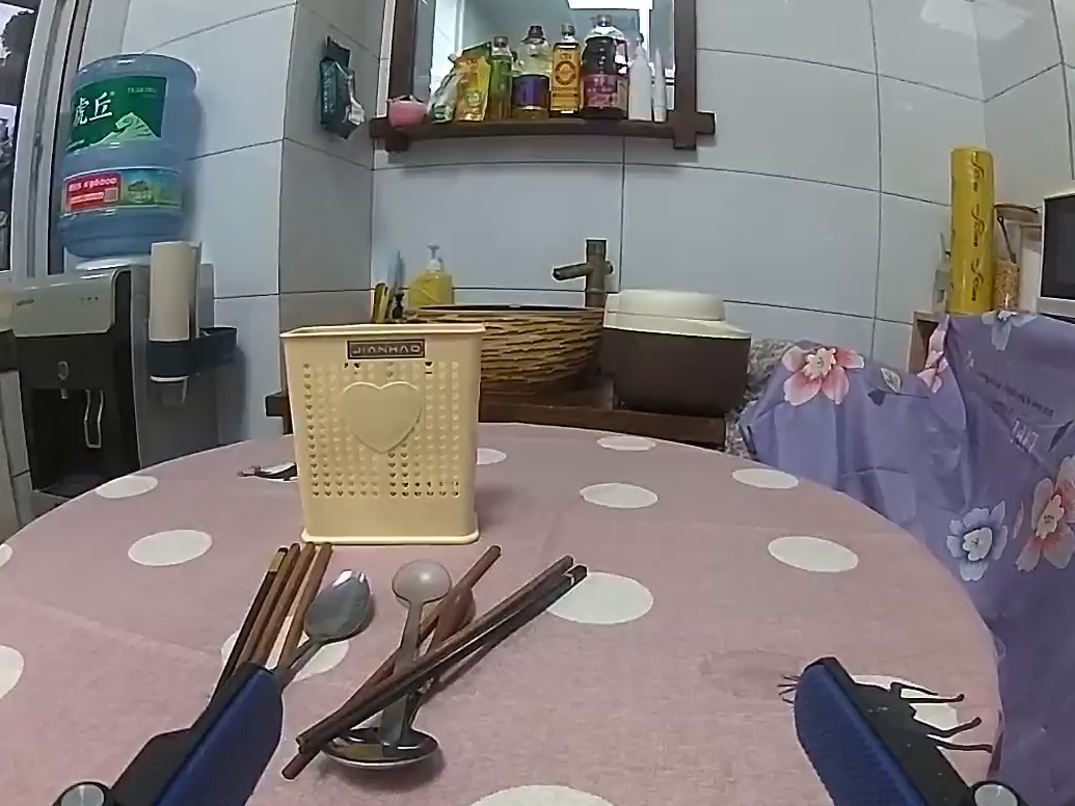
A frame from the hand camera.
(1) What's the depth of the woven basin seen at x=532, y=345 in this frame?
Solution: 101.9 cm.
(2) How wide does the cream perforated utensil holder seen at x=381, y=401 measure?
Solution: 13.1 cm.
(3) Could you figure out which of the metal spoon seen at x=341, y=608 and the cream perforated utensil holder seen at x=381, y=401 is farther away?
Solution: The cream perforated utensil holder.
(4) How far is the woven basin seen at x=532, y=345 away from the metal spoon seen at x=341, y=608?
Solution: 75.0 cm.
